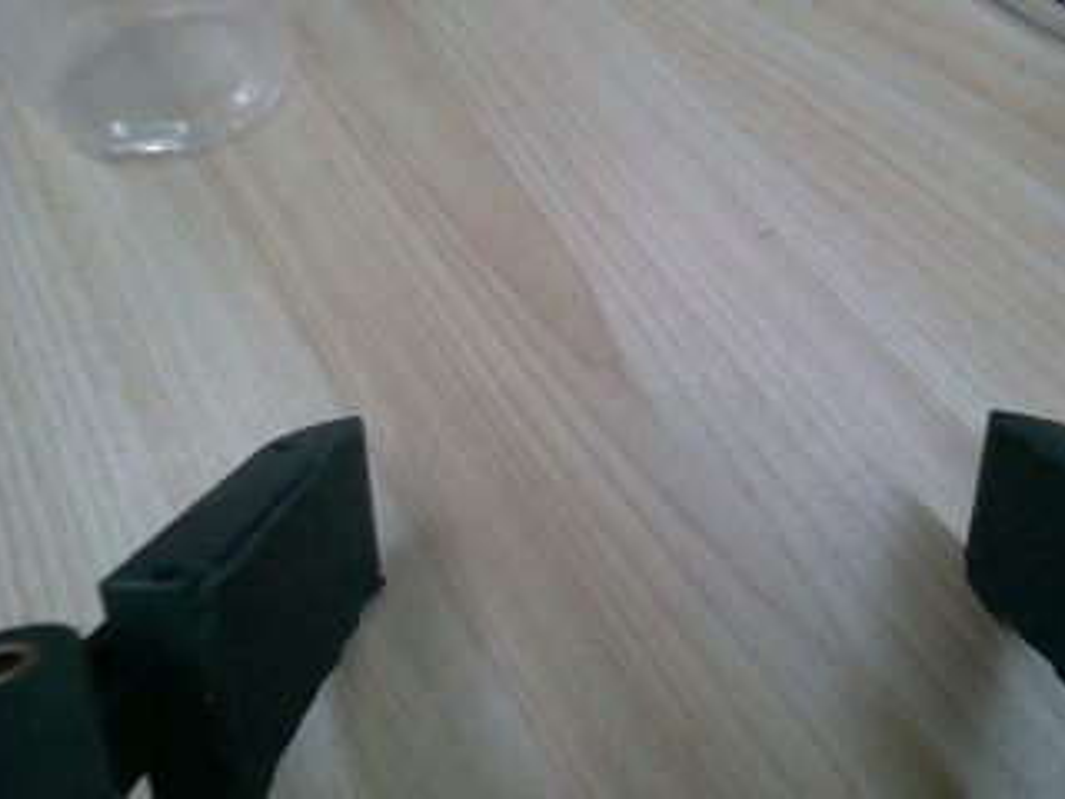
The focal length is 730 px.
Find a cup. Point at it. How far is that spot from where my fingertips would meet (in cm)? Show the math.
Where the fingertips would meet: at (668, 441), depth ≈ 11.2 cm
Cup: at (154, 74), depth ≈ 14.3 cm
Forward = object depth - fingertip depth = 14.3 - 11.2 = 3.1 cm
Right of the fingertips ≈ -10.0 cm
Down from the fingertips ≈ -7.1 cm
Total distance = √(forward² + right² + down²) = √(3.1² + (-10.0)² + (-7.1)²) = 12.6 cm
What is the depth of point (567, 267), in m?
0.124
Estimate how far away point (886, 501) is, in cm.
10.4
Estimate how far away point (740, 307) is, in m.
0.120
